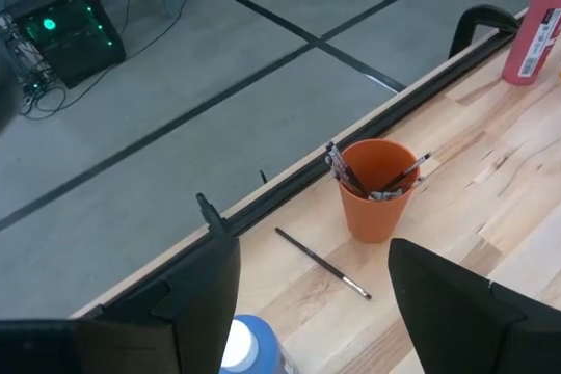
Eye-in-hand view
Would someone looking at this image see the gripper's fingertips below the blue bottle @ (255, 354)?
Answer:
no
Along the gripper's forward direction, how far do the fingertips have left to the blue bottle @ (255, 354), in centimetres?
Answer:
around 6.6 centimetres
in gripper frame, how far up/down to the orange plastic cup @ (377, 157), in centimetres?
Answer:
3.5 centimetres down
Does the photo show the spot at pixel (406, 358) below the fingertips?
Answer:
yes
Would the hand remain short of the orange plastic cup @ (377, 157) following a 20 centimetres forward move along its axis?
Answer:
yes
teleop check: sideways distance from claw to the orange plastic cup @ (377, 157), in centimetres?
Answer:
8.3 centimetres to the right
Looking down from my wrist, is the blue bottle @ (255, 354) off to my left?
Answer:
yes
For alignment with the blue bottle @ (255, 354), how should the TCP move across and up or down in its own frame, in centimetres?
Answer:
3.3 centimetres to the left, 11.3 centimetres down
